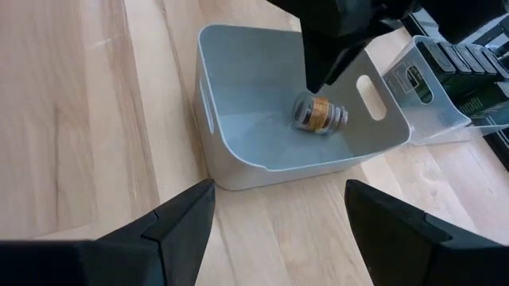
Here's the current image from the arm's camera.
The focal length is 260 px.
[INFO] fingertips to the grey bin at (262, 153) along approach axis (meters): 0.161
